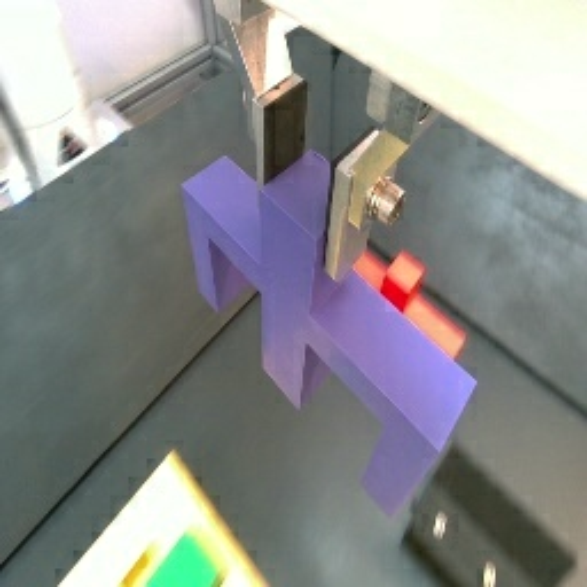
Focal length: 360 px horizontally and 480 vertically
### How far are pixel x=30, y=111 and pixel x=306, y=331 from each other? Answer in cm. No need to be exact.
44

### What's the camera depth reading for pixel x=306, y=331? Answer in cm. No need to be exact.
17

### Estimate depth: pixel x=480, y=301. Answer in cm. No need to be exact.
47

### How much distance lies between pixel x=28, y=72 and pixel x=347, y=361, point to point? Answer in cm. No need to be exact.
46

### I'd like to know which is nearer the camera: pixel x=28, y=72 or pixel x=347, y=361.
pixel x=347, y=361

### Depth of pixel x=338, y=498 from the viewer? Answer in cm. No need to be exact.
37

